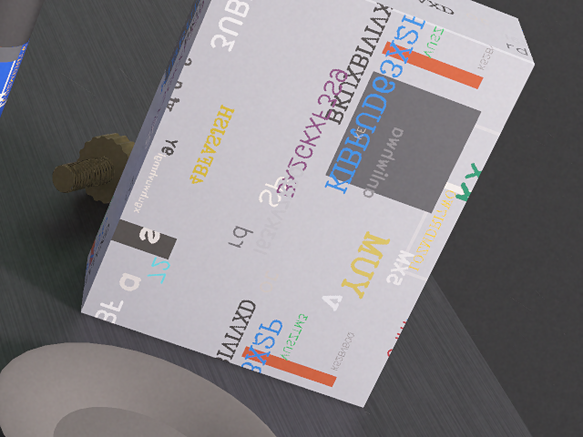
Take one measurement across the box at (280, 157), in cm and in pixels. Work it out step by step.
Physical size ≈ 16.3 cm
Opposite edges: (151, 104), (452, 228)
Size in the image = √((452 - 151)² + (228 - 104)²) = 326 px
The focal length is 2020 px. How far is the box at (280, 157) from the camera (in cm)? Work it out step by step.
Depth = focal length × physical size / size in the image = 2020 × 16.3 / 326 = 101.0 cm
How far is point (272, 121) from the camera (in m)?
0.977
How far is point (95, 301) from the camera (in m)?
1.019
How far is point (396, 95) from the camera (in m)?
0.973
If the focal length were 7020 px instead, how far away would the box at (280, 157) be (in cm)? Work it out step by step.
Depth = focal length × physical size / size in the image = 7020 × 16.3 / 326 = 351.0 cm
